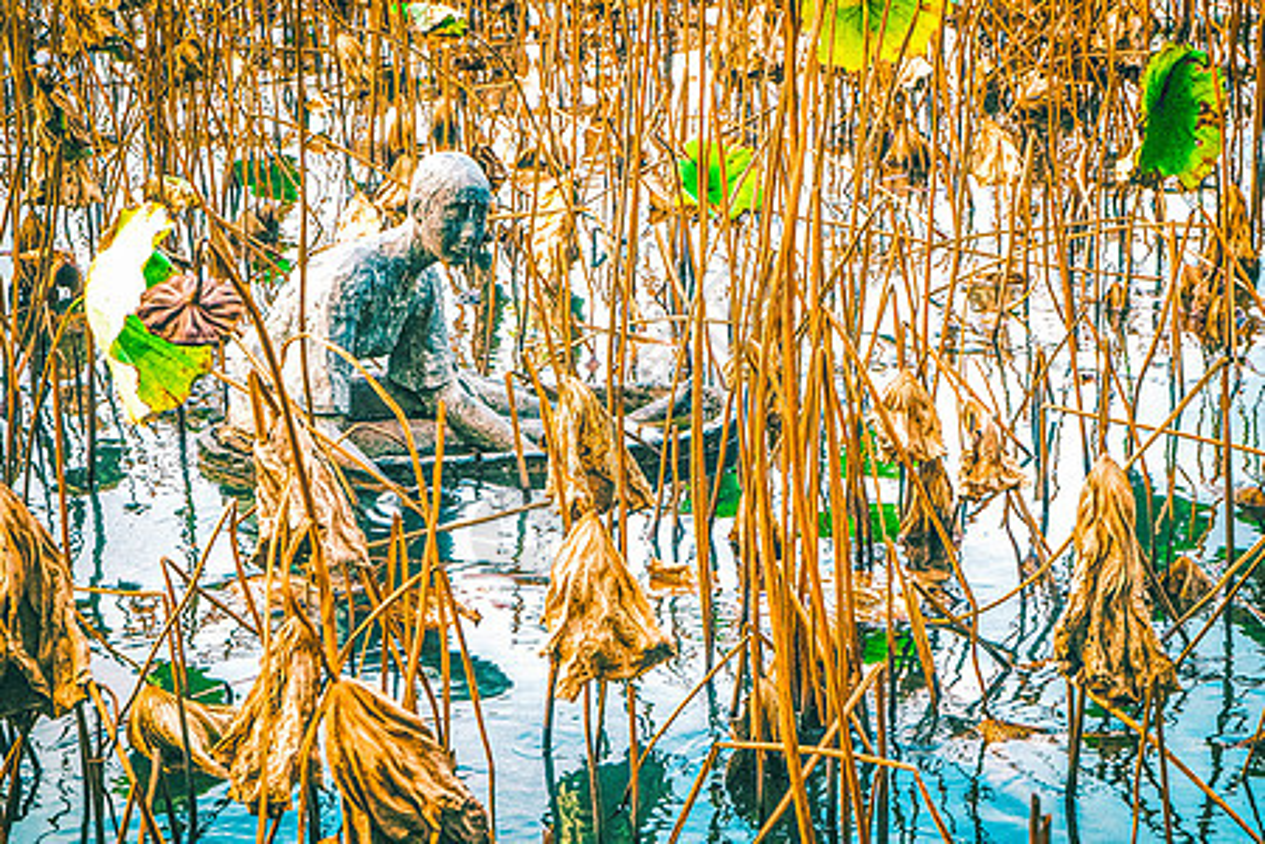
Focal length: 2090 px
<question>So how far away from us is the green lotus leaf at [125, 330] in this picture?</question>
<answer>9.2 feet.</answer>
